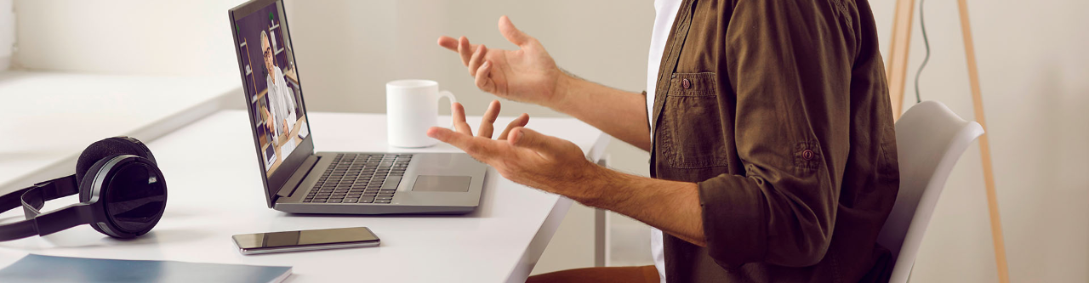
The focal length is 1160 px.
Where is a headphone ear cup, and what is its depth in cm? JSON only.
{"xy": [90, 185], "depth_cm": 117.1}
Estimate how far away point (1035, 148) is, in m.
2.08
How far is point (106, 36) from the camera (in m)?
1.95
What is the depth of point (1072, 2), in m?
1.97
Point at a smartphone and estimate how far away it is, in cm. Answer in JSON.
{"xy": [305, 240], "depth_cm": 116.9}
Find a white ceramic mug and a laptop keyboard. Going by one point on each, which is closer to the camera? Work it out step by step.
White ceramic mug: pixel (413, 111), depth ≈ 162.5 cm
Laptop keyboard: pixel (360, 178), depth ≈ 139.8 cm
Compare the depths: 139.8 < 162.5
Answer: laptop keyboard
